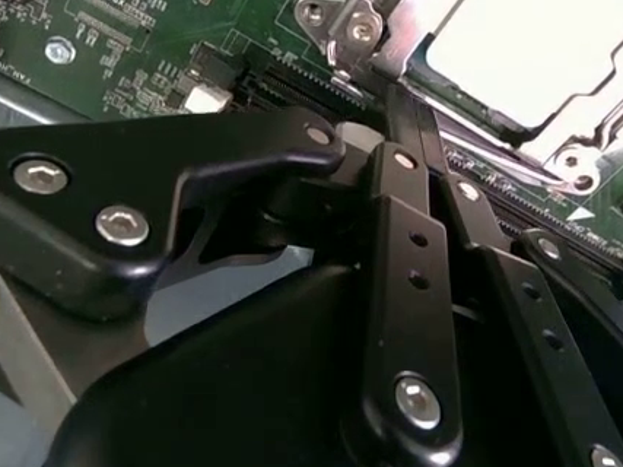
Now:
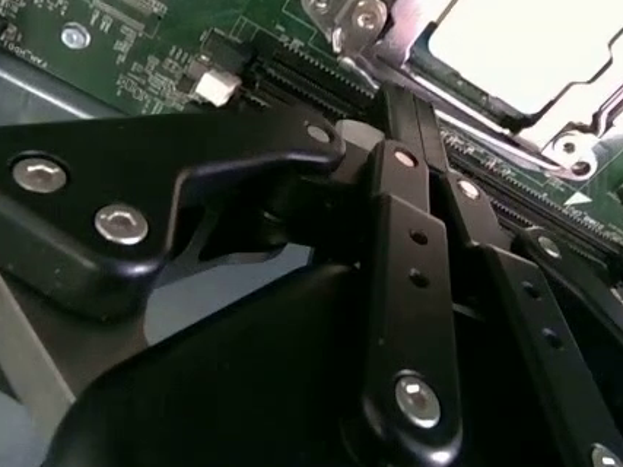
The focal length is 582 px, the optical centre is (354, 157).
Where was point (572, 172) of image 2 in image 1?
[575, 187]
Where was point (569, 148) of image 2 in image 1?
[572, 162]
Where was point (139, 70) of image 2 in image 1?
[127, 86]
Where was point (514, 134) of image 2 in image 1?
[515, 149]
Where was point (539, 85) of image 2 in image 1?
[540, 97]
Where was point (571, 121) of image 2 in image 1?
[573, 135]
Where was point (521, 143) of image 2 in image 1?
[522, 158]
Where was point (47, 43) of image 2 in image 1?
[30, 57]
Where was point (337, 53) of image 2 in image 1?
[332, 66]
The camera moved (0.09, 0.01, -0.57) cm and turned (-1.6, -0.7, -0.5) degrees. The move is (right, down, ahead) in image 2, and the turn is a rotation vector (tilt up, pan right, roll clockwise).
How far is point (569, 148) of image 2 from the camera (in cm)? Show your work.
Match in image 1: (572, 162)
Lens distortion: small
Corrected for the turn = (572, 162) rotated by (1.6, 0.7, 0.5) degrees = (580, 148)
Shift in x = 580 - 569 = 11 px
Pixels from centre = 580 - 354 = 226 px
Depth = (focal length * move right - pixels from centre * move ahead) / shift = (582 * 0.09 - 226 * (-0.57)) / 11 = (52.38 - (-128.82)) / 11 = 181.2 / 11 = 16.5 cm
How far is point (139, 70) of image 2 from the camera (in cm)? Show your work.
Match in image 1: (127, 86)
Lens distortion: small
Corrected for the turn = (127, 86) rotated by (1.6, 0.7, 0.5) degrees = (135, 68)
Shift in x = 135 - 139 = -4 px, too small to triangulate
Depth ≈ 16.7 cm
